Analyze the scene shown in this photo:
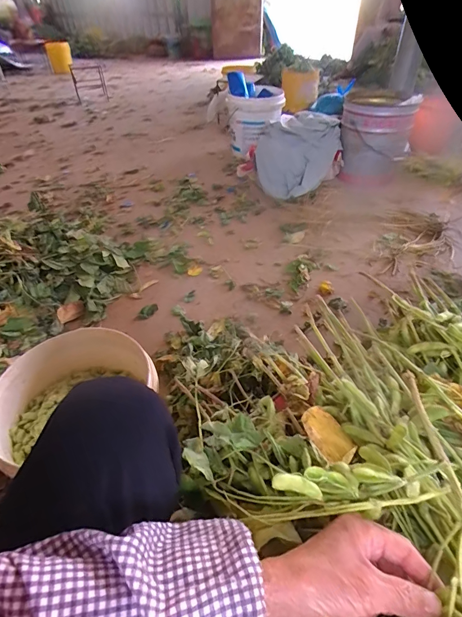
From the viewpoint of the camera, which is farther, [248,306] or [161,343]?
[248,306]

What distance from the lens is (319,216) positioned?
4.381ft

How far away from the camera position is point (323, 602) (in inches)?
9.25

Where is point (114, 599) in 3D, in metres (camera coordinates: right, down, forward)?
(-0.073, 0.182, 0.218)

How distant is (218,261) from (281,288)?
23.4cm

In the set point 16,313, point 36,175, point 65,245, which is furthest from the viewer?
point 36,175

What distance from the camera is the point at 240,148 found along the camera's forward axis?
1756 millimetres

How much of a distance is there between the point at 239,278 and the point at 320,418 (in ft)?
2.361

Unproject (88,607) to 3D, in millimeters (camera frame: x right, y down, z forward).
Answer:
(-86, 180, 211)

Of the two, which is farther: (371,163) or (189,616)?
(371,163)

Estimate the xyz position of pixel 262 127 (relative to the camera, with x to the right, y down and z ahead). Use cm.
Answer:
(14.9, -84.7, 163.3)

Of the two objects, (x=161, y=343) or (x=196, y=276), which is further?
(x=196, y=276)

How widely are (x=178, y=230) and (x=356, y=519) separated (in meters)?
1.145

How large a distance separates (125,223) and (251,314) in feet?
2.187

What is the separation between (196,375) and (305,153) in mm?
1195

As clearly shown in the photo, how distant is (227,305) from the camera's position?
998 millimetres

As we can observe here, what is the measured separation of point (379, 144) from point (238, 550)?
1.578 metres

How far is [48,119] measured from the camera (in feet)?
7.501

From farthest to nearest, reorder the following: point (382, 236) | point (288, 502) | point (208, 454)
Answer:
1. point (382, 236)
2. point (208, 454)
3. point (288, 502)

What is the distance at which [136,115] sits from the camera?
226.1 cm

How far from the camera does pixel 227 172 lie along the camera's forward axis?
161.7 centimetres

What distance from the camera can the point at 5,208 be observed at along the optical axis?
1.359m

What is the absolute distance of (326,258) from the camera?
1.149 m
